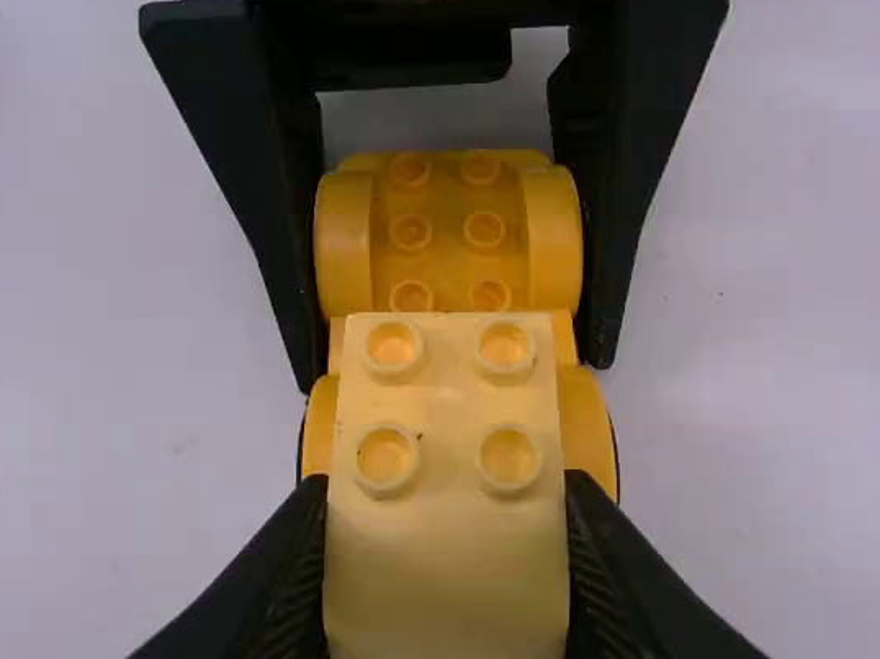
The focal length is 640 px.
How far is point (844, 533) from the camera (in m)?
0.137
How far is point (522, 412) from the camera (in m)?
0.091
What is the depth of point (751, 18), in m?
0.203
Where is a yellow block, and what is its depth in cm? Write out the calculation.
Position in the image: (445, 548)
Endpoints: (329, 486), (563, 486)
Size in the image = 563 - 329 = 234 px
True size ≈ 3.1 cm
Depth = focal length × true size / size in the image = 640 × 3.1 / 234 = 8.5 cm
